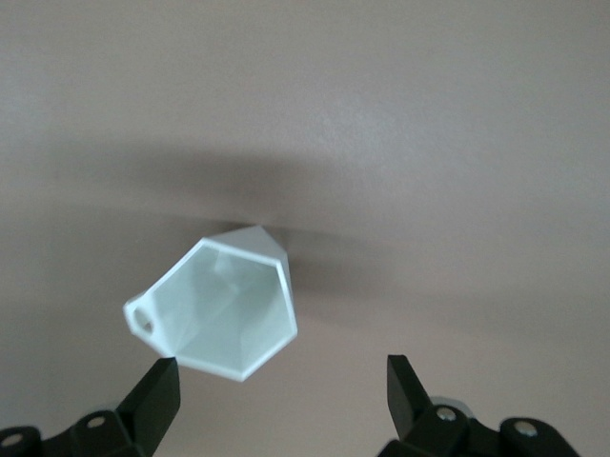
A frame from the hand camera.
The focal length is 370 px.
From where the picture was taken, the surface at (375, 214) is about 29.6cm away.
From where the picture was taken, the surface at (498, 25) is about 26.8cm away.
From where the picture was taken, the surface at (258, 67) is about 27.3cm away.
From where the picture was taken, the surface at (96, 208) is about 29.4cm away.
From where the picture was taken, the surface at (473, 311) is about 31.3cm away.
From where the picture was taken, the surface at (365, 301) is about 31.0cm away.
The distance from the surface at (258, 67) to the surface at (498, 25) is 17.9cm.
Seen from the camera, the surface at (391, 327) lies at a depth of 31.5cm.
